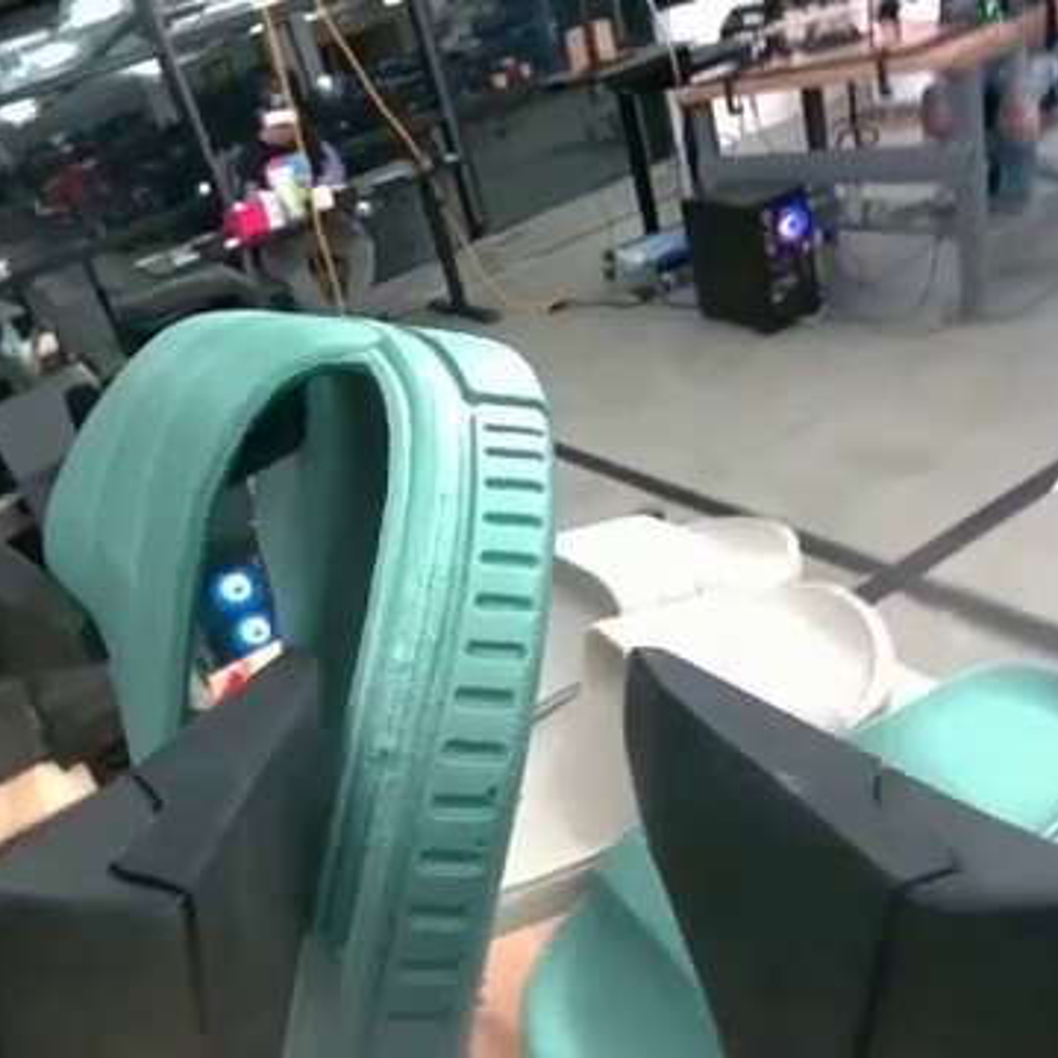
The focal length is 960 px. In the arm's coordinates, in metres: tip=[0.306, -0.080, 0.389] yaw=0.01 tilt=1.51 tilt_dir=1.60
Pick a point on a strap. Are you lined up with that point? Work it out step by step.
Strap: pixel (407, 509)
Where the gripper would land if it went straight down: (499, 682)
Gap right in the picture: about -0.004 m
Gap up in the picture: about 0.004 m
Picture right, in the arm's axes = (cos(yaw), sin(yaw)) = (cos(0.01), sin(0.01)) = (1.000, 0.010)
Picture up, in the arm's axes = (-sin(yaw), cos(yaw)) = (-0.010, 1.000)
Move = gap right * picture right + gap up * picture up = -0.004 * (1.000, 0.010) + 0.004 * (-0.010, 1.000) = (-0.004, 0.004) m
Goal = tip + move = (0.306, -0.080) + (-0.004, 0.004) = (0.302, -0.076) m
Length of the move = sqrt((-0.004)^2 + 0.004^2) = 0.006 m
Lined up (within 0.02 m)? 0.006 < 0.02, so yes
